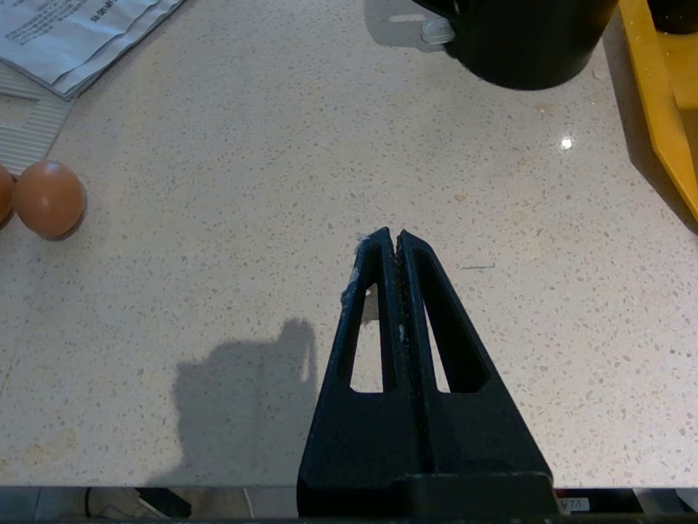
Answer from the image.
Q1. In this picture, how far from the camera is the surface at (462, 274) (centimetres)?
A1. roughly 35.2 cm

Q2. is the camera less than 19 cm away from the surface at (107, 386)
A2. no

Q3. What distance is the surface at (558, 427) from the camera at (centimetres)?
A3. roughly 31.1 cm

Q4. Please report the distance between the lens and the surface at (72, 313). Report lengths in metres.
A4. roughly 0.343 m

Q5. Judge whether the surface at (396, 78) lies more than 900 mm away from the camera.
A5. no

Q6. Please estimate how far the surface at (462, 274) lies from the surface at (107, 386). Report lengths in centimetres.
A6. roughly 26.6 cm

